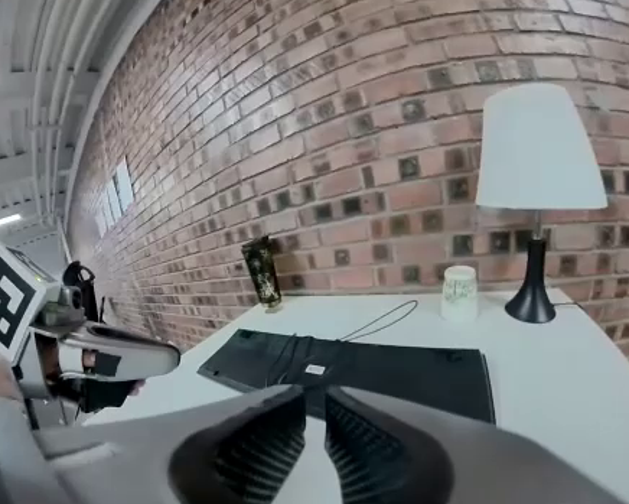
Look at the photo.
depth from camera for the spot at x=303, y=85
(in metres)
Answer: 0.506
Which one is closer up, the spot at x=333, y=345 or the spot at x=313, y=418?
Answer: spot at x=313, y=418
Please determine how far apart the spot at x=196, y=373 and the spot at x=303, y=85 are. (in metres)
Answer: 0.711
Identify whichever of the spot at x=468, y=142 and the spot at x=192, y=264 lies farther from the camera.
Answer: spot at x=192, y=264
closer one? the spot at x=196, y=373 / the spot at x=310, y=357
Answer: spot at x=310, y=357
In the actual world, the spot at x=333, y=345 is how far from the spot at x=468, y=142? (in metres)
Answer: 0.476
